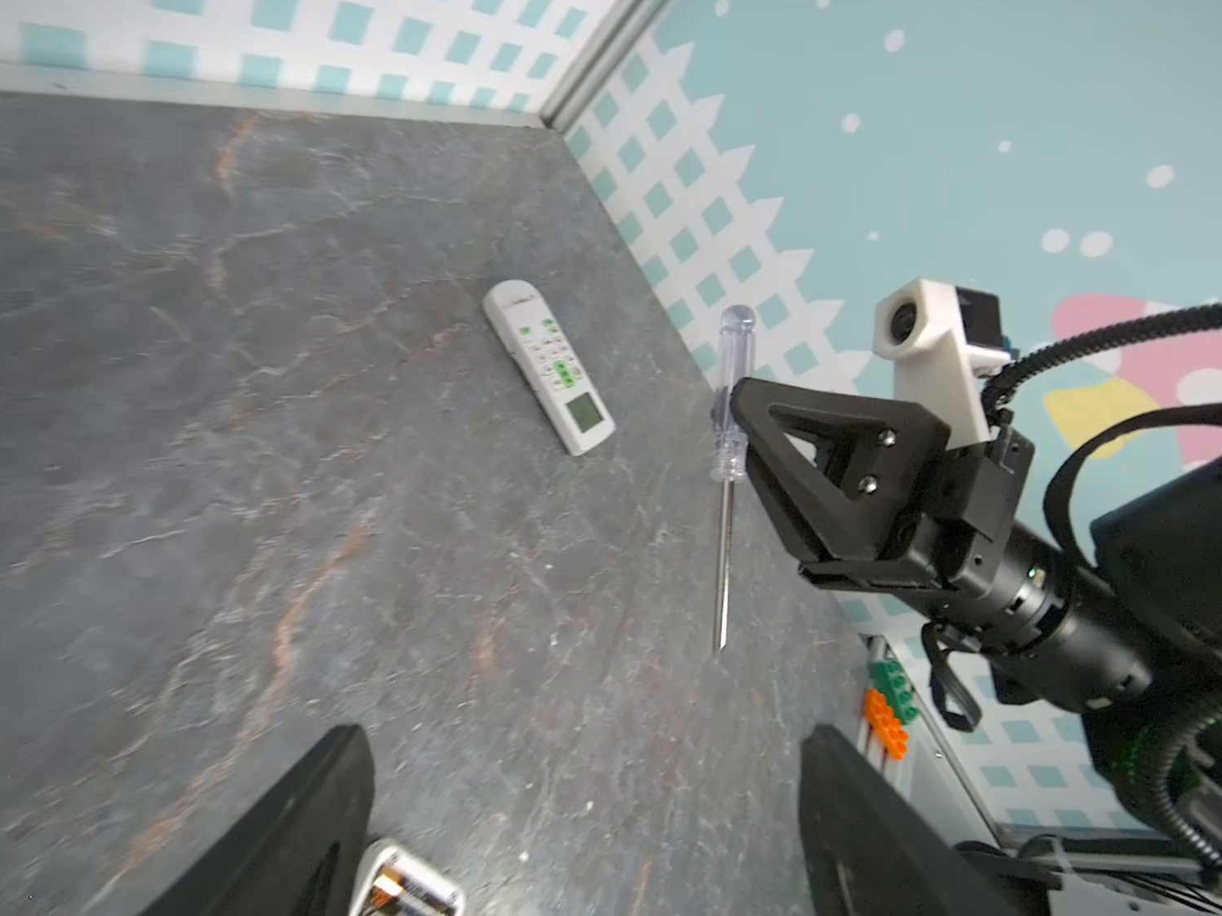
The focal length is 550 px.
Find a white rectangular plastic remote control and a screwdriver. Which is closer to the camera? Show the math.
White rectangular plastic remote control: pixel (522, 318), depth ≈ 45.0 cm
Screwdriver: pixel (735, 346), depth ≈ 22.9 cm
Depths: 22.9 < 45.0
Closer to the camera: screwdriver
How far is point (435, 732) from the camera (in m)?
0.30
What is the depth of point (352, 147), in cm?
42.3
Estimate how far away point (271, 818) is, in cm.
7.0
